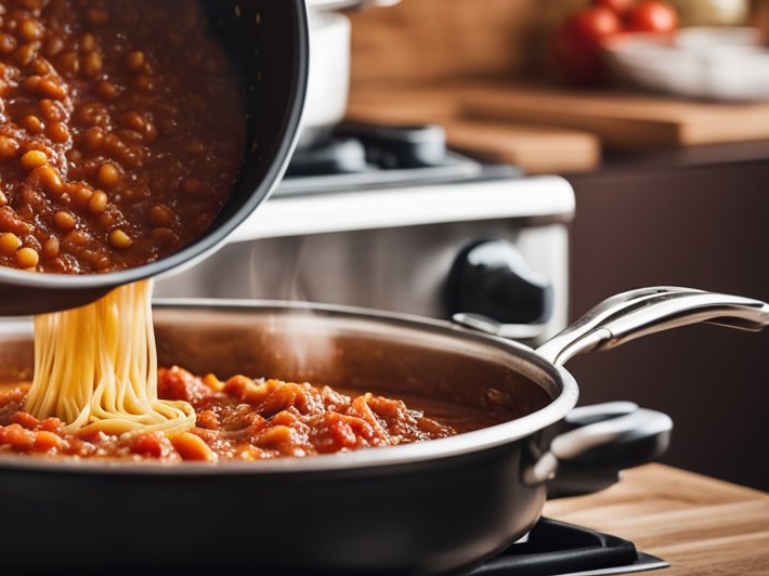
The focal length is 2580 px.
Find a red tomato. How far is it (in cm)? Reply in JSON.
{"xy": [584, 44], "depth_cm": 200.3}
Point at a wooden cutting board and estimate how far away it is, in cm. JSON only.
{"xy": [484, 132], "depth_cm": 174.7}
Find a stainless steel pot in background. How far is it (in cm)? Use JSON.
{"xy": [328, 17], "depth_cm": 156.9}
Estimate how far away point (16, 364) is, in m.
1.19
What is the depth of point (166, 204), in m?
1.12
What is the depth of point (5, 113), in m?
1.13
